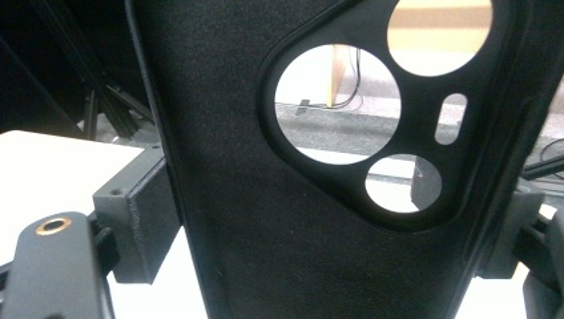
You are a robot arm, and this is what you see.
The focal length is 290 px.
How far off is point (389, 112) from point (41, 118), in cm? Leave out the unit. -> 155.4
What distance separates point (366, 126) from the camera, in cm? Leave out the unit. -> 135.8
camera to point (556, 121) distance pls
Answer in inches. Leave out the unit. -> 52.6
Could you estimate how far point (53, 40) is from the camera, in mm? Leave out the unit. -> 1165
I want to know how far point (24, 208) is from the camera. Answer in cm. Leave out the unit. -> 34.1
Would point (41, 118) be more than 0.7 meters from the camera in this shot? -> Yes.
